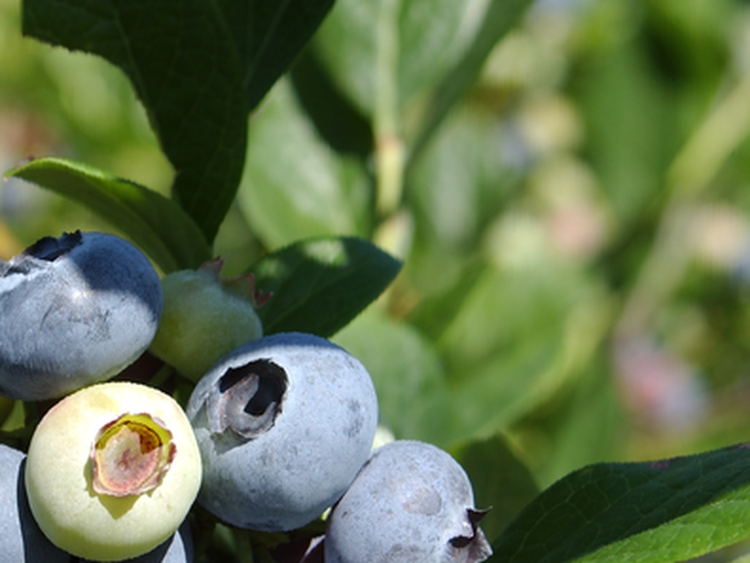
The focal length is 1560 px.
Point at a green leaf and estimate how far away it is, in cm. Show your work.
Location: (125, 209)
Opposite edges: (31, 160), (211, 254)
Apparent size = √((211 − 31)² + (254 − 160)²) = 203 px
True size ≈ 1.8 cm
Distance = focal length × true size ÷ apparent size = 1560 × 1.8 ÷ 203 = 13.8 cm
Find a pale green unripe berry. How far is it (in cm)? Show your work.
Location: (112, 471)
Opposite edges: (63, 548), (163, 393)
Apparent size = √((163 − 63)² + (548 − 393)²) = 184 px
True size ≈ 1.4 cm
Distance = focal length × true size ÷ apparent size = 1560 × 1.4 ÷ 184 = 11.9 cm
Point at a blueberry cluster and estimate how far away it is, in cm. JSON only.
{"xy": [131, 516], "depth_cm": 11.7}
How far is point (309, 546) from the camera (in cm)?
13.0
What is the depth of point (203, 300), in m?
0.128
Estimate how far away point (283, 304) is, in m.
0.142
